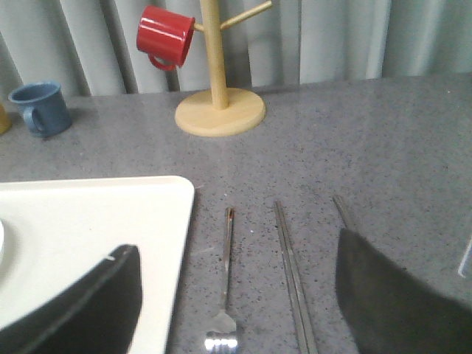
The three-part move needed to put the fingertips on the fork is 1.3 centimetres left, 16.3 centimetres down and 13.5 centimetres forward.
